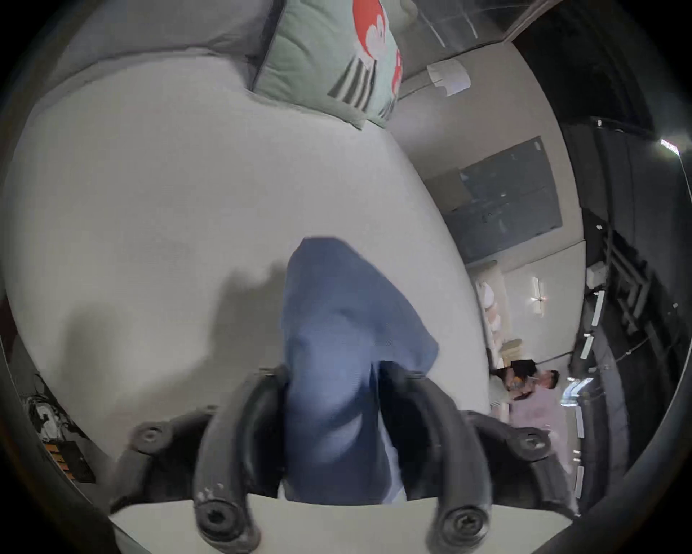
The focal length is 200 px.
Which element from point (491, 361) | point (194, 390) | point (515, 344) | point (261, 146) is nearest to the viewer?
point (194, 390)

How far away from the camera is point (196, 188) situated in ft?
0.401

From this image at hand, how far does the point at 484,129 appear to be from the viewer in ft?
5.723

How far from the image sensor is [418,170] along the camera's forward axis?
93.86 inches

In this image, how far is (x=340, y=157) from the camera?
1.041 ft

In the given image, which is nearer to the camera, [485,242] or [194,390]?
[194,390]

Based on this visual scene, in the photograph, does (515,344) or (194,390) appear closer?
(194,390)

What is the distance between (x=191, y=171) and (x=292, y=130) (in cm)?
17.3

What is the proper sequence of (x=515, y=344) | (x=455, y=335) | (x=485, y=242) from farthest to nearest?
(x=515, y=344) → (x=485, y=242) → (x=455, y=335)

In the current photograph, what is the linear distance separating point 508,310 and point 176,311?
168.13 inches

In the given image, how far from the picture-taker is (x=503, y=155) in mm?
1849

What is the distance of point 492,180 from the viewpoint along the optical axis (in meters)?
2.114

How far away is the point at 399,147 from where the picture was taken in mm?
1004

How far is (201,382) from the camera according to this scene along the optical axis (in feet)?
0.301

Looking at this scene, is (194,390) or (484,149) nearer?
(194,390)

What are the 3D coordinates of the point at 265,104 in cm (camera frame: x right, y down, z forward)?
(-11.6, -24.6, 20.8)

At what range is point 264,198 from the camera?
0.559ft

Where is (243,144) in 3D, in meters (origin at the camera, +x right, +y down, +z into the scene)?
(-0.107, -0.137, 0.166)

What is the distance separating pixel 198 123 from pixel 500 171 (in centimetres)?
315.0

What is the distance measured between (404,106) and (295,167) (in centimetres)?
268.4

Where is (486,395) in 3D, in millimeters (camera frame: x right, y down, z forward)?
(761, 646, 829)

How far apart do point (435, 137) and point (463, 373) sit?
2.662m

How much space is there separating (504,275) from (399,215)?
3.496 metres
